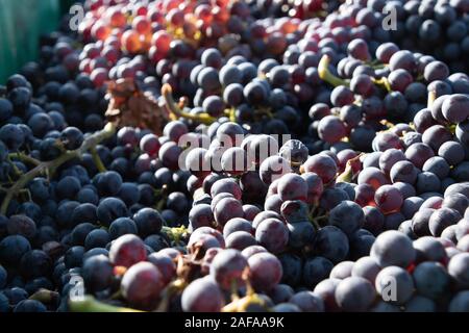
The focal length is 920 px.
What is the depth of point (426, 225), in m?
0.352
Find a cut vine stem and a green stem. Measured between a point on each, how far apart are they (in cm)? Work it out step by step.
Cut vine stem: at (180, 112), depth ~ 47.2 cm
Green stem: at (95, 306), depth ~ 29.8 cm
Gap across the image ~ 7.5 cm
Depth gap = 47.2 - 29.8 = 17.4 cm
Straight-line distance = sqrt(gap across the image**2 + depth gap**2) = sqrt(7.5**2 + 17.4**2) = 18.9 cm
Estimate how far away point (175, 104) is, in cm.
48.0
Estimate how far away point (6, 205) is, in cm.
41.8
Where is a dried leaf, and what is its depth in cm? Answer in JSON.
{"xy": [134, 107], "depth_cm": 49.3}
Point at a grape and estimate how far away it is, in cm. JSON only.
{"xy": [142, 285], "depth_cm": 30.6}
